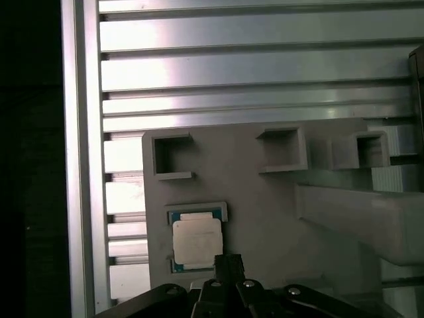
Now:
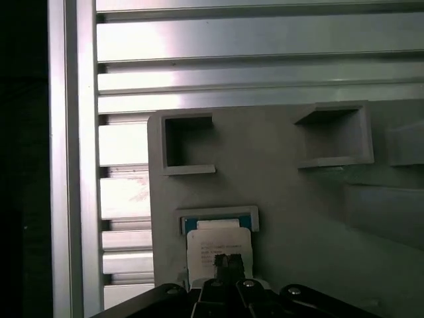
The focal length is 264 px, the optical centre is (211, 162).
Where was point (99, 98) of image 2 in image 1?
[104, 119]
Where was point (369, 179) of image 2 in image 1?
[314, 180]
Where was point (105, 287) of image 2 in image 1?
[111, 267]
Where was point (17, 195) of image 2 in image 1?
[19, 197]
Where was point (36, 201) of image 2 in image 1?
[38, 203]
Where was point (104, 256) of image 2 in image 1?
[109, 243]
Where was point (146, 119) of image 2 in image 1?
[141, 135]
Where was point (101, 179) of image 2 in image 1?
[106, 183]
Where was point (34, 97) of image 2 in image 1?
[34, 103]
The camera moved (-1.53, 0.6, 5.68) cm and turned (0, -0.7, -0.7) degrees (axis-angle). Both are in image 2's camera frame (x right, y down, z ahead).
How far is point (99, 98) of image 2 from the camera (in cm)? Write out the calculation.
Same point in image 1: (104, 119)
Lens distortion: small
Without the rotation = (104, 119) rotated by (0, 0.7, 0.7) degrees = (108, 118)
Shift in y = 118 − 98 = 20 px
Pixels from centre = 118 − 162 = -44 px
Depth = (focal length × move down − pixels from centre × move ahead) ÷ shift = (264 × 0.6 − (-44) × 5.68) ÷ 20 = (158.4 − (-249.92)) ÷ 20 = 408.32 ÷ 20 = 20.4 cm
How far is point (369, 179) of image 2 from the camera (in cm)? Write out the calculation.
Same point in image 1: (314, 180)
Lens distortion: small
Without the rotation = (314, 180) rotated by (0, 0.7, 0.7) degrees = (318, 181)
Shift in x = 318 − 369 = -51 px
Pixels from centre = 318 − 211 = 107 px
Depth = (focal length × move right − pixels from centre × move ahead) ÷ shift = (264 × (-1.53) − 107 × 5.68) ÷ (-51) = (-403.92 − 607.76) ÷ (-51) = -1011.68 ÷ (-51) = 19.8 cm
